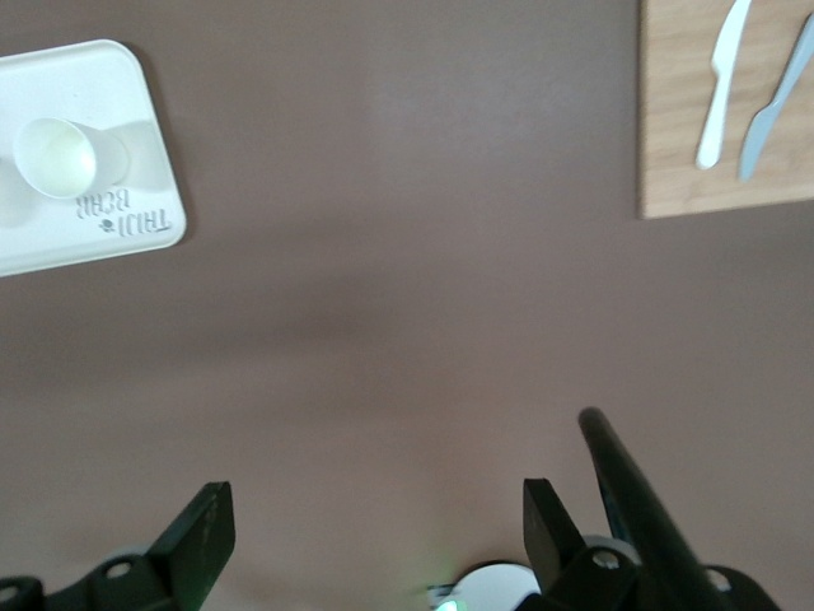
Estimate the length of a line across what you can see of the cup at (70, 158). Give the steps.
Physical size ~ 7.9 cm
Edges: (70, 121), (70, 197)
Apparent size = 197 - 121 = 76 px
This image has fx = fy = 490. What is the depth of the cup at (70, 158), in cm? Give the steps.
Distance = focal length * physical size / apparent size = 490 * 7.9 / 76 = 50.9 cm
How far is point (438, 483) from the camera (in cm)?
67.4
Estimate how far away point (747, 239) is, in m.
0.58
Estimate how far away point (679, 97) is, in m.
0.52
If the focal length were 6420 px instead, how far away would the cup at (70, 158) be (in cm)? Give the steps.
Distance = focal length * physical size / apparent size = 6420 * 7.9 / 76 = 667.3 cm
